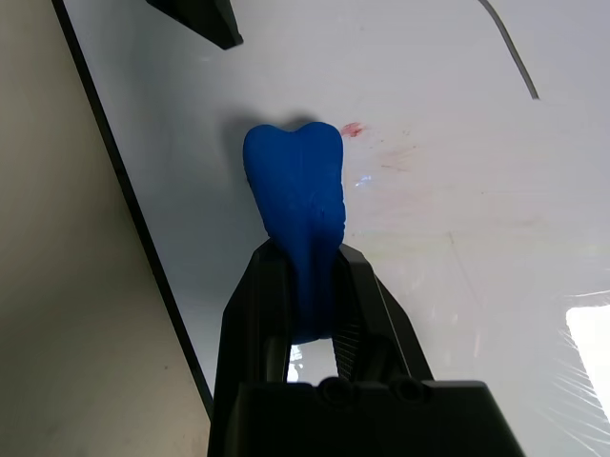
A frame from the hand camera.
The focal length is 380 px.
For this image, determine the depth of the surface at [478, 188].
0.150m
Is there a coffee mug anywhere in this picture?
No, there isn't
The surface at [523, 170] farther than the eraser at [293, 204] by?
0.028m
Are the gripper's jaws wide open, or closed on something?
Closed on something
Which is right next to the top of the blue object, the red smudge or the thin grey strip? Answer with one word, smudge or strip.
Smudge
Please determine whether the surface at [250, 320] is closer to the camera than the surface at [335, 243]. Write 1 for yes and 0 for no.
1
